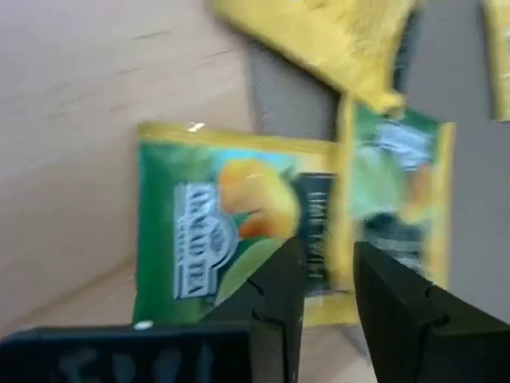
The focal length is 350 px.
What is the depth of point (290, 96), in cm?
11.6
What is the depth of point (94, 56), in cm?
8.9
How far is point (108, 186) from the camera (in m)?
0.091
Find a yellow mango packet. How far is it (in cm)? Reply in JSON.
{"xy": [389, 211], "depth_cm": 12.9}
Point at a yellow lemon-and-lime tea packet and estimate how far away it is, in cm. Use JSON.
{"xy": [254, 179], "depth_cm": 10.5}
